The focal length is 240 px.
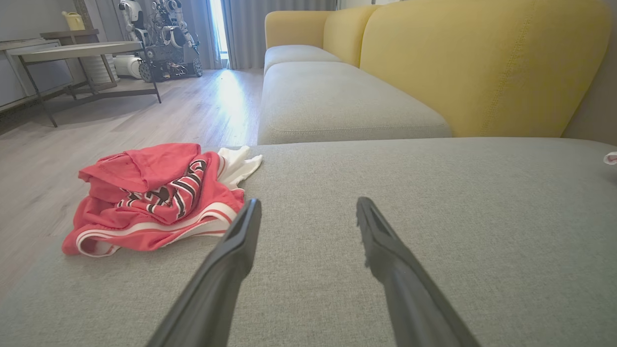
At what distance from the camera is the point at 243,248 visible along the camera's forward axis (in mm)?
78

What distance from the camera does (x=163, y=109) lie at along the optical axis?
1897 millimetres

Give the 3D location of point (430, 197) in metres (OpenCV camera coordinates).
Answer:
(0.158, 0.031, 0.310)

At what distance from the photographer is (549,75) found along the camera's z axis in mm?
588

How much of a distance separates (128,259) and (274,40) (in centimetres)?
294.8

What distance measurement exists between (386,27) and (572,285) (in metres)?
1.314

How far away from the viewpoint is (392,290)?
0.071m

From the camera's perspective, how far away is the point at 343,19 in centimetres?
189.9

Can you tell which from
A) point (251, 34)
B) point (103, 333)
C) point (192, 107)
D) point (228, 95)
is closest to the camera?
point (103, 333)

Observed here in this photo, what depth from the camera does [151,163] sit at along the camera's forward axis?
30.8 cm

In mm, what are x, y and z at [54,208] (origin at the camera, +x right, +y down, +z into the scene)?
(-974, 132, 871)

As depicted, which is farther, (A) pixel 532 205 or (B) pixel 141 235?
(A) pixel 532 205

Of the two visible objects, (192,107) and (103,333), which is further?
(192,107)

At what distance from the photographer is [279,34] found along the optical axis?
269.1cm

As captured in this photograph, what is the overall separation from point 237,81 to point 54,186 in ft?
7.036

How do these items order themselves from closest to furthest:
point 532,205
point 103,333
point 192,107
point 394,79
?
point 103,333, point 532,205, point 394,79, point 192,107

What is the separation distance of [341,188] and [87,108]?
8.160 ft

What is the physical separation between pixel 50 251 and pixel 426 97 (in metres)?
1.025

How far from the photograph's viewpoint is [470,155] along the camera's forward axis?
16.32 inches

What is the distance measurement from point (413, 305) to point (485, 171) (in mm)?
394

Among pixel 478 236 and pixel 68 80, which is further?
pixel 68 80

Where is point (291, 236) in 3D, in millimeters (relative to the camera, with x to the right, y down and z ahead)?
(-19, 68, 258)

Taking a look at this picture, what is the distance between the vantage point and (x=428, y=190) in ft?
1.060
